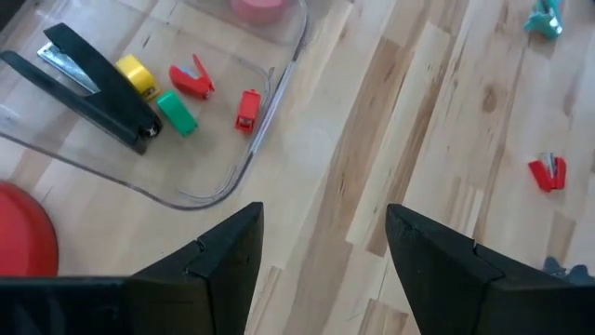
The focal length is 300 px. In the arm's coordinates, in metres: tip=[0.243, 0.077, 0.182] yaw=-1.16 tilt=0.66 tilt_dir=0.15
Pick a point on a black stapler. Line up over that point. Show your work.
Black stapler: pixel (93, 84)
Going straight down, the gripper lands at: (272, 245)
Error right in the picture ≈ -0.157 m
Error up in the picture ≈ 0.126 m
Picture right, in the arm's axes = (cos(yaw), sin(yaw)) = (cos(-1.16), sin(-1.16)) = (0.399, -0.917)
Picture up, in the arm's axes = (-sin(yaw), cos(yaw)) = (0.917, 0.399)
Move = error right × picture right + error up × picture up = -0.157 × (0.399, -0.917) + 0.126 × (0.917, 0.399) = (0.053, 0.194) m
Target = tip + move = (0.243, 0.077) + (0.053, 0.194) = (0.296, 0.271) m
Distance to move = √(0.053² + 0.194²) = 0.201 m
Lined up before moving (within 0.02 m)? 0.201 ≥ 0.02, so no
